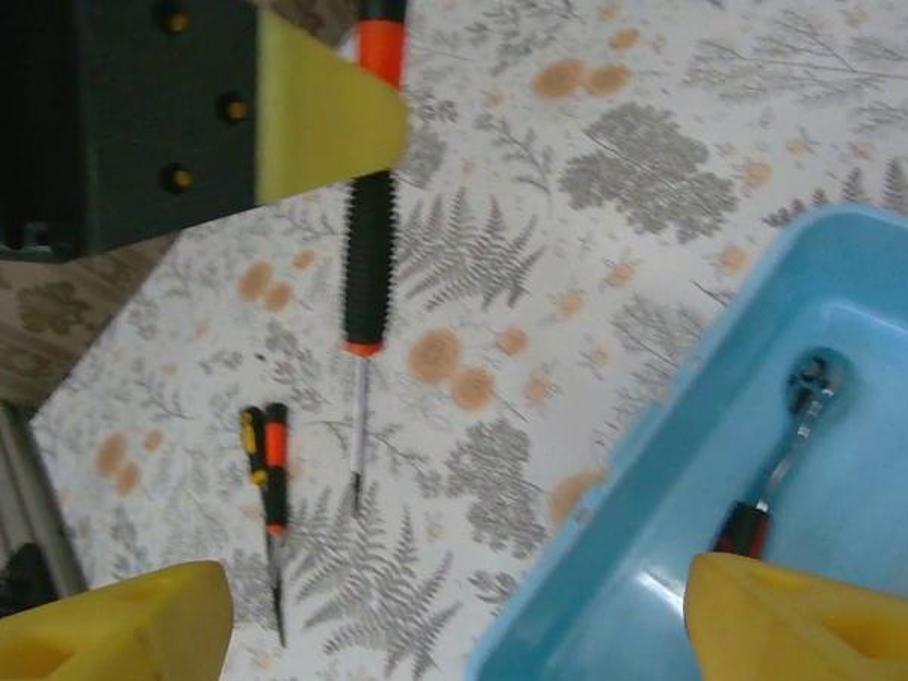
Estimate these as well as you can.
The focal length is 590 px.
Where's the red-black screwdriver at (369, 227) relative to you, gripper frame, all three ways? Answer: left 2.0 cm, up 4.1 cm, forward 7.3 cm
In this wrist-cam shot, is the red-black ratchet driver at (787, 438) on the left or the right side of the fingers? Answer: right
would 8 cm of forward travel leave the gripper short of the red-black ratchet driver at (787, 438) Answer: yes
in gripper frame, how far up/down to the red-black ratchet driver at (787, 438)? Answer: down 7.7 cm
